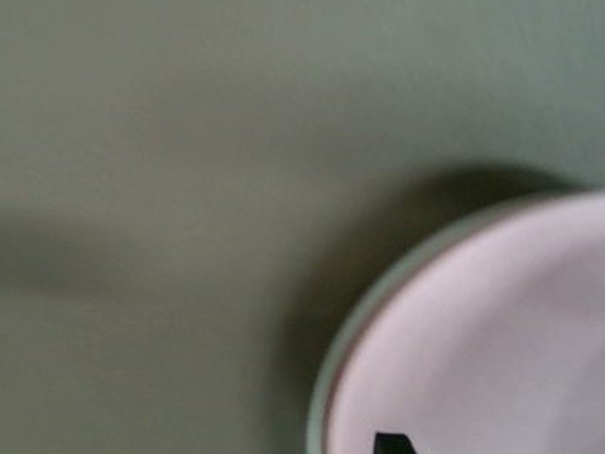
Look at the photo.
point (405, 105) distance to camera - 0.264 meters.
viewer distance to point (309, 124) - 0.256 meters.
point (497, 374) vs point (52, 302) farther - Point (497, 374).
lens-to-point (501, 285) distance - 0.287 meters.
